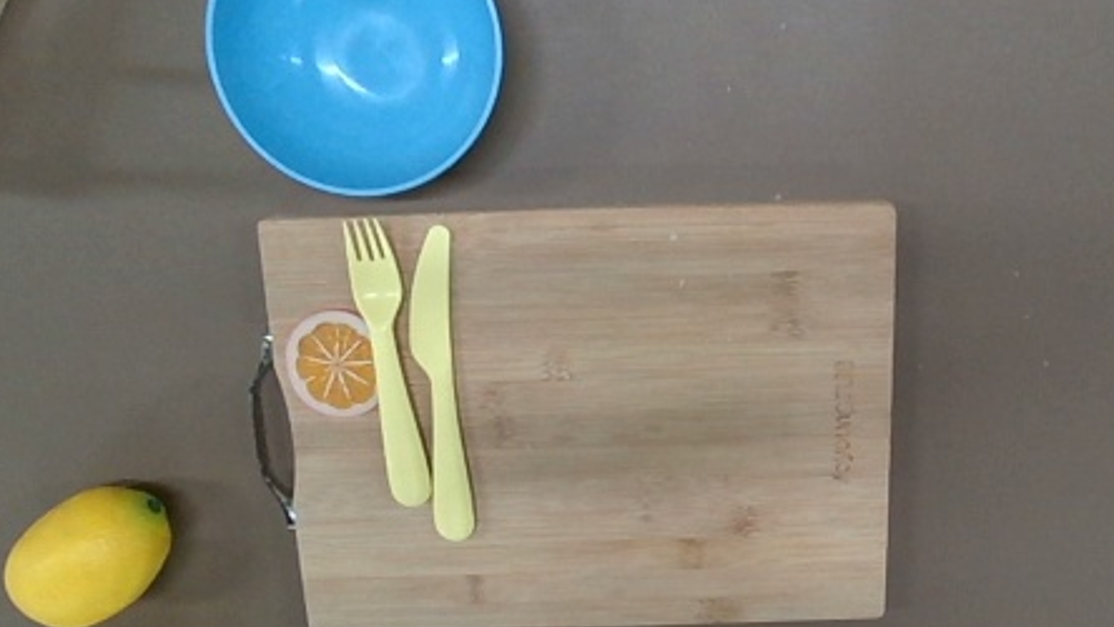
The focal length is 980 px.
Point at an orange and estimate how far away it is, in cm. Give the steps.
Position in the image: (329, 347)
Edges: (331, 312), (331, 415)
Size in pixels = 415 - 312 = 103 px
True size ~ 5.6 cm
Depth = focal length * true size / size in pixels = 980 * 5.6 / 103 = 53.3 cm
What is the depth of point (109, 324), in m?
0.517
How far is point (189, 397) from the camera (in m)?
0.526
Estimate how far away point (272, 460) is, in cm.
53.3
